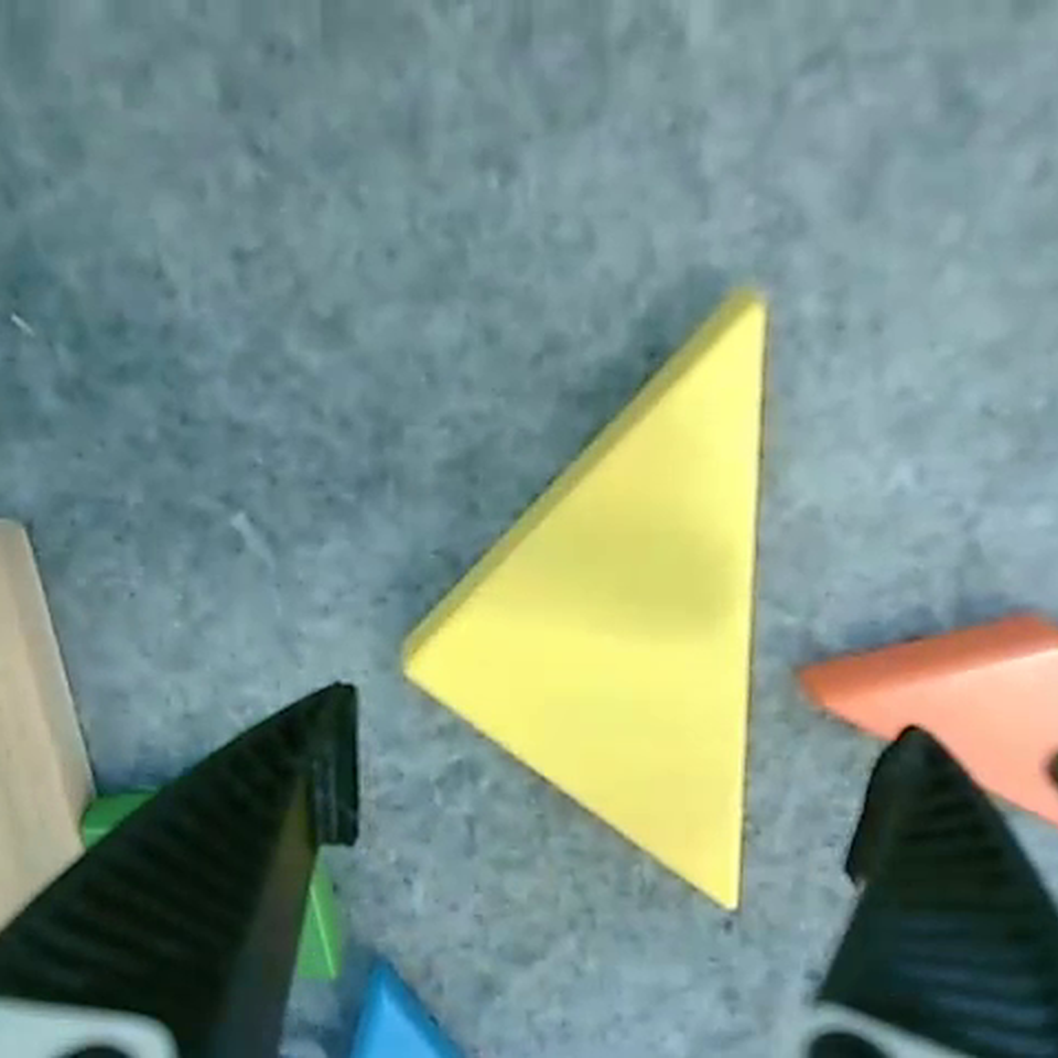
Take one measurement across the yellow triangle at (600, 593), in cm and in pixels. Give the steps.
Real span: about 4.2 cm
Endpoints: (456, 587), (753, 601)
Span in pixels = sqrt((753 - 456)^2 + (601 - 587)^2) = 297 px
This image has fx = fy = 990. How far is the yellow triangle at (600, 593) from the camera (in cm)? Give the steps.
Distance = focal length * real span / span in pixels = 990 * 4.2 / 297 = 14.0 cm
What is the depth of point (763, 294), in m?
0.131
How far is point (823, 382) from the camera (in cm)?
13.5
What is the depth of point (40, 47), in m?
0.123
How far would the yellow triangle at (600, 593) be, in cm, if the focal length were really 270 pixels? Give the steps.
Distance = focal length * real span / span in pixels = 270 * 4.2 / 297 = 3.8 cm
